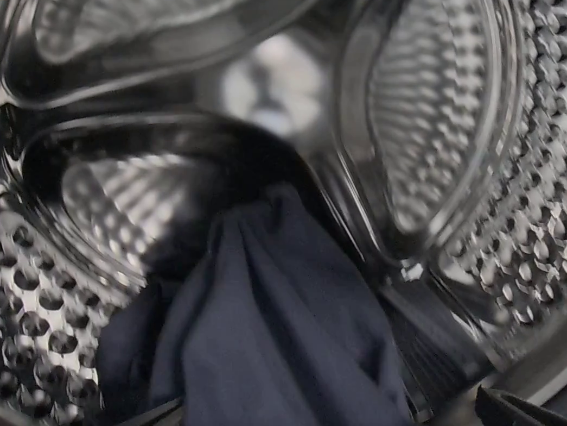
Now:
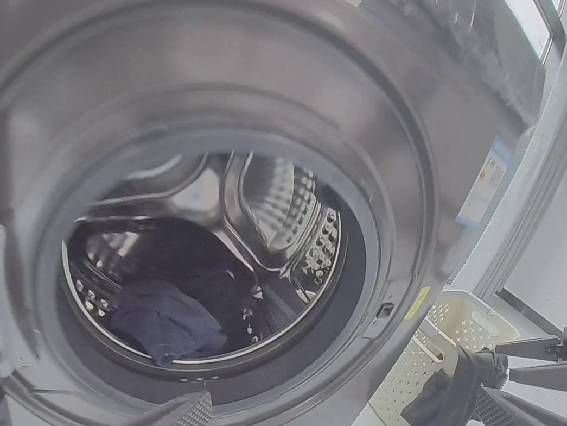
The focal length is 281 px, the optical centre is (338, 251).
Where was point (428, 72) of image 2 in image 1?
out of view
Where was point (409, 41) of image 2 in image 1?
out of view
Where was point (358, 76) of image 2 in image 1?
out of view
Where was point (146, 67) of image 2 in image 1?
out of view
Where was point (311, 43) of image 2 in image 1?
out of view
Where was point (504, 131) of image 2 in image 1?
out of view
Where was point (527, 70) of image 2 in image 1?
out of view
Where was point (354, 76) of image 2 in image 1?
out of view
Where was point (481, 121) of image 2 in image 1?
out of view
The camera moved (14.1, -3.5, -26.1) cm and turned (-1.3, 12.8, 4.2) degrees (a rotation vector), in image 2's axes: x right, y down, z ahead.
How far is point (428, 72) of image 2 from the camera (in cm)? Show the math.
In image 1: out of view, so can't triangulate
Estimated depth ~ 19.2 cm
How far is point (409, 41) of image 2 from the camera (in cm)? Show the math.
In image 1: out of view, so can't triangulate
Estimated depth ~ 16.9 cm
